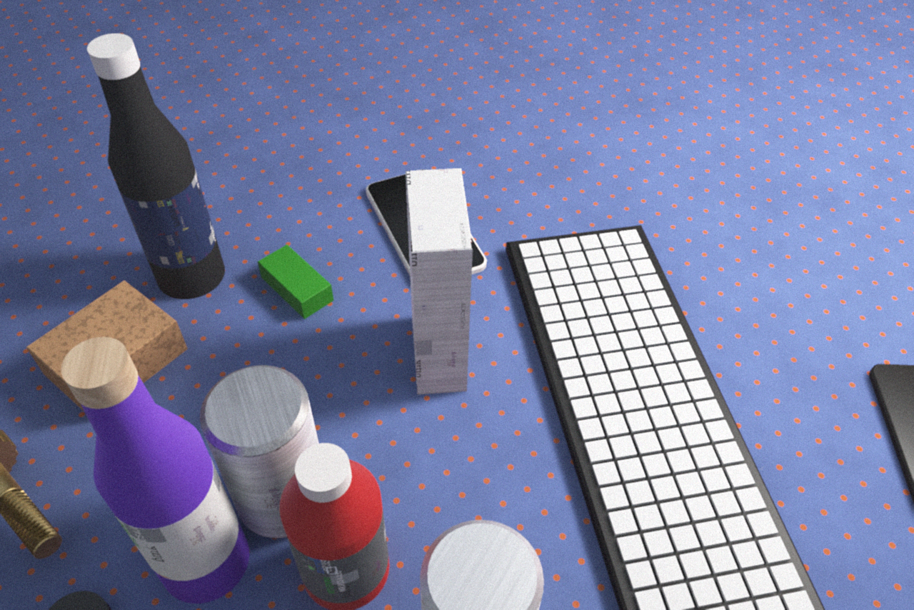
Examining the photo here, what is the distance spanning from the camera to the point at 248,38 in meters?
0.97

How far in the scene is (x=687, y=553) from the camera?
54.6 centimetres

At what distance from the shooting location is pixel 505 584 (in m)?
0.42

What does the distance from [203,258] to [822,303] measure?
540 millimetres

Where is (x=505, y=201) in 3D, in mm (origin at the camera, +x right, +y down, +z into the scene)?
(48, -102, 794)

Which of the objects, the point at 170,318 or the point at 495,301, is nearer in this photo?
the point at 170,318

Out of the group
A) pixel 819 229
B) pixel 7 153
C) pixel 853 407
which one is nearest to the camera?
pixel 853 407

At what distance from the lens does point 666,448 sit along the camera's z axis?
598 mm

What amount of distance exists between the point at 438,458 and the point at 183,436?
0.22 metres

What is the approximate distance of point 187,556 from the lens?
0.48 meters

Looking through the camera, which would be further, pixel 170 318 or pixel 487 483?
pixel 170 318

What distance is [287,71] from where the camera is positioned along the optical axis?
3.051ft

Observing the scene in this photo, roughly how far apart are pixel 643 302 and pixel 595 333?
0.06 m

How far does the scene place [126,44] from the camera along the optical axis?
0.55 meters

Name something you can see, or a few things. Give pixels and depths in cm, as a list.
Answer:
- box [439, 278]: 54.1 cm
- block [295, 281]: 69.2 cm

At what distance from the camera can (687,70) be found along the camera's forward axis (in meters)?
0.94

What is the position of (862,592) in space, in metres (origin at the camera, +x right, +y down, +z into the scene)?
(0.275, 0.195, 0.548)

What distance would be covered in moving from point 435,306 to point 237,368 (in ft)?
0.65
